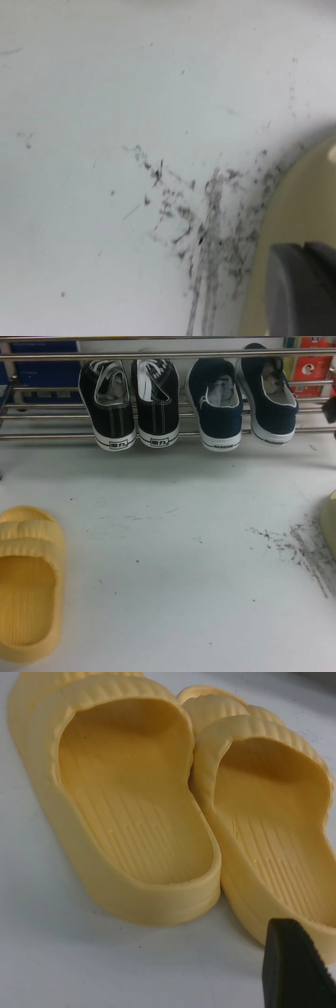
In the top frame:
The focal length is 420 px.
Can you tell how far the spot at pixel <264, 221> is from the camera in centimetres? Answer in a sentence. The spot at pixel <264, 221> sits about 32.1 cm away.
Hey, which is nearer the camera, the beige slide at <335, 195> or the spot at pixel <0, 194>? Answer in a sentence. The beige slide at <335, 195> is nearer the lens.
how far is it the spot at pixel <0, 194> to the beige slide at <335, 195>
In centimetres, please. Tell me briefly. Looks like 24.3 cm.
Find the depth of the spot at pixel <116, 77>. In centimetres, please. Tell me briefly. Looks like 33.2 cm.
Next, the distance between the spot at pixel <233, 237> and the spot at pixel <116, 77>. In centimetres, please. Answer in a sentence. I'd say 15.3 cm.
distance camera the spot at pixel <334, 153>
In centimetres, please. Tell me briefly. Looks like 30.3 cm.
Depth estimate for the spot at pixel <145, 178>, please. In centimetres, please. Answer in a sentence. I'd say 32.8 cm.
